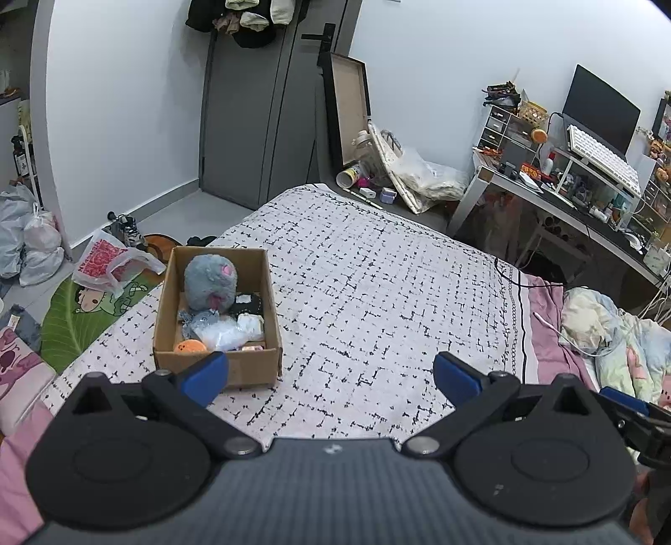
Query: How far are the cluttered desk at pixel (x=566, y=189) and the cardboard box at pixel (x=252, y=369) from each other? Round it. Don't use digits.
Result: one hundred eleven centimetres
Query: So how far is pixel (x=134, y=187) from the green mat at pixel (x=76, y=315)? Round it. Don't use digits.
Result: seventy centimetres
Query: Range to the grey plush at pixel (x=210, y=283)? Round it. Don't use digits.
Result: forty-three centimetres
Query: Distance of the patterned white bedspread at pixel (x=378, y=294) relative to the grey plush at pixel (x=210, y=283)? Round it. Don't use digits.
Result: thirty-one centimetres
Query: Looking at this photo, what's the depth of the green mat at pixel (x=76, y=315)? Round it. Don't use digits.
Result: eighty-six centimetres
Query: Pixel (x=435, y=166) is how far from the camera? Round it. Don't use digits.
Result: one hundred eight centimetres
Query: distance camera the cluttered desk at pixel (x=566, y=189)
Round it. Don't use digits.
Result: eighty-three centimetres
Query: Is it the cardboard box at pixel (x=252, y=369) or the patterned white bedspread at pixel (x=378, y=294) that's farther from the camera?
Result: the patterned white bedspread
